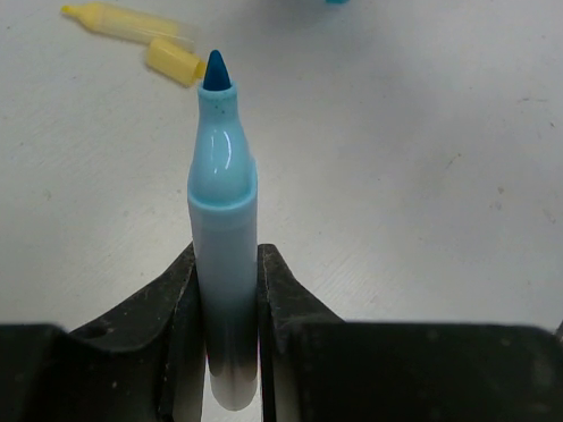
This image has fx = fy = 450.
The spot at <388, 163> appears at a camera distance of 377 millimetres.
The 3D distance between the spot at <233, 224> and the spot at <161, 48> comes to 278 millimetres.
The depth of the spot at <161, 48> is 326 millimetres.
